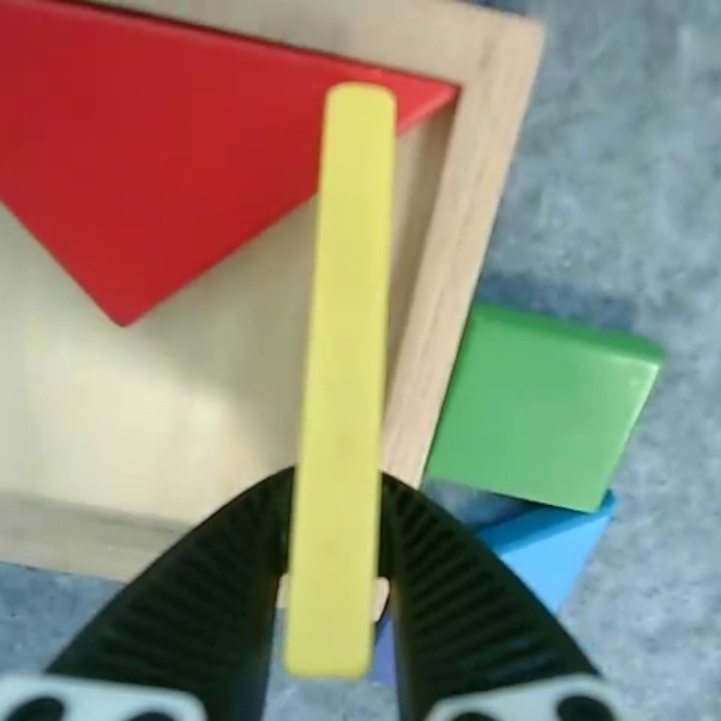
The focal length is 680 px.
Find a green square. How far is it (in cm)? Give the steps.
Location: (546, 394)
Opposite edges: (451, 386), (629, 430)
Apparent size = sqrt((629 - 451)^2 + (430 - 386)^2) = 183 px
Actual size ≈ 3.4 cm
Distance from the camera = focal length * actual size / apparent size = 680 * 3.4 / 183 = 12.6 cm
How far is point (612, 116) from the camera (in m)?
0.110
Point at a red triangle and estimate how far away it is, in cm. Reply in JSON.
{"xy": [144, 141], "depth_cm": 10.4}
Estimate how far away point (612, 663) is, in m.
0.166
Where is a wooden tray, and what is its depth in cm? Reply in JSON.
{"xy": [57, 439], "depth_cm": 13.9}
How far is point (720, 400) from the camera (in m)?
0.133
